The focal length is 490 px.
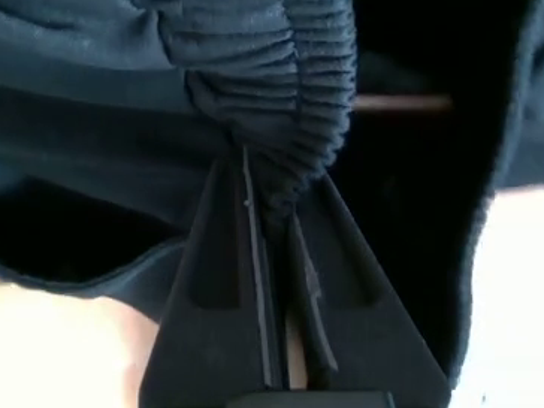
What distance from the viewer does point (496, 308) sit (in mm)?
1283

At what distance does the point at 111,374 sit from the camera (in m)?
1.163

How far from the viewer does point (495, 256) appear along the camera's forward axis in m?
1.298

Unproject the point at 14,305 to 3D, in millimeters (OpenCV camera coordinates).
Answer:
(-651, 258, 1189)

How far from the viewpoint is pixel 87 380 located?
1157mm

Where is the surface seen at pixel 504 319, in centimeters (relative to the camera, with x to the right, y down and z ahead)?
(57.6, 28.6, 128.1)

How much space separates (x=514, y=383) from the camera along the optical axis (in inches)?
49.50

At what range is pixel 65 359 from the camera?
1.168 meters

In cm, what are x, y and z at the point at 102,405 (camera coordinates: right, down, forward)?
(-40.2, 47.8, 114.2)

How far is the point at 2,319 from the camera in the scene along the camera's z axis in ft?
3.882

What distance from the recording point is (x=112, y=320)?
1.190 metres

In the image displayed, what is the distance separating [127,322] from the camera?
46.88 inches
